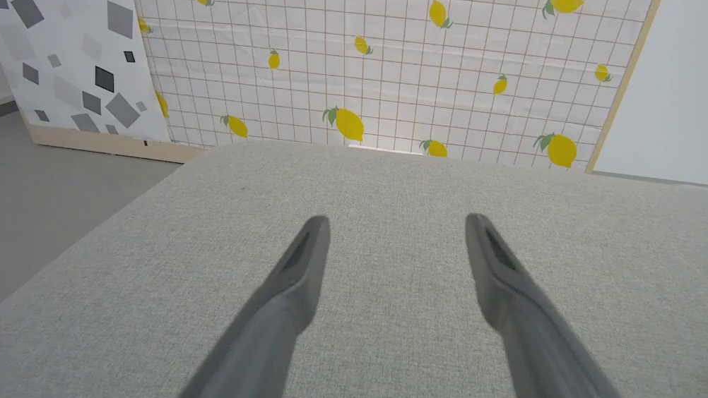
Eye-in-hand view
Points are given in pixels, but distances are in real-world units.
Now find how far the point at (583, 119) is from the point at (277, 58).
=> 32.6 in.
Do you think the point at (583, 119) or the point at (311, 185) is closer to the camera?
=> The point at (311, 185).
Determine the distance from the point at (228, 250) to the point at (311, 185).
=> 4.9 in.
how far away is the point at (181, 234) from the camera in this shot
=> 12.9 in.
Tell me the distance between the camera and the point at (631, 133).
=> 39.6 in.
